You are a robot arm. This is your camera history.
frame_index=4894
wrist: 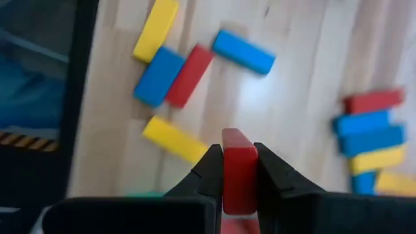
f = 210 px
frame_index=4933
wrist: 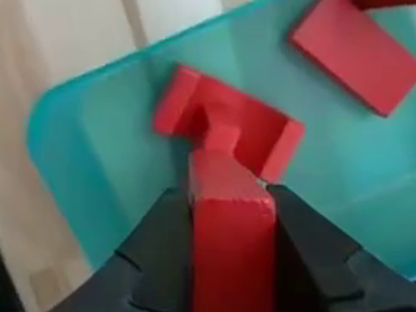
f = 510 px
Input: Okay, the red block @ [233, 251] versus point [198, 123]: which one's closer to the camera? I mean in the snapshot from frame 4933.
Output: the red block @ [233, 251]
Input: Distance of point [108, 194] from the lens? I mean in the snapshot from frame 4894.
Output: About 10.0 inches.
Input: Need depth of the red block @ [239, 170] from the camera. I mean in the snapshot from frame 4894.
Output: Approximately 3.3 inches.
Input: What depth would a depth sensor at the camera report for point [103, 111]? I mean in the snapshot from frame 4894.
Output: That's 9.7 inches.
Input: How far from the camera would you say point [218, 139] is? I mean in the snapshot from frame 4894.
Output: 10.5 inches.
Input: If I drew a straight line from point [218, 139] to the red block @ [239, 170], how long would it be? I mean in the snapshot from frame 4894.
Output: The distance is about 7.2 inches.
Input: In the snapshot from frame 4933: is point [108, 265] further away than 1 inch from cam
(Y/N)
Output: Y
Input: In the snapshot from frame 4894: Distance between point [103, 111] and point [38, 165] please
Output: It's about 3.8 inches.
